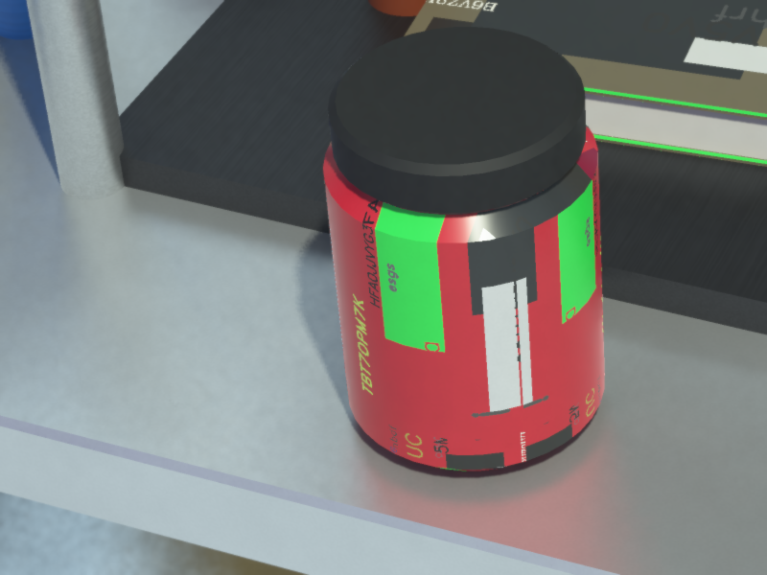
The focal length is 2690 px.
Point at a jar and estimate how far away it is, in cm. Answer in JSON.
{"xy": [466, 247], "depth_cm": 64.9}
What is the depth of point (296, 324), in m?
0.76
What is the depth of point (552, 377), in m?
0.68
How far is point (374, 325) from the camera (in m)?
0.68
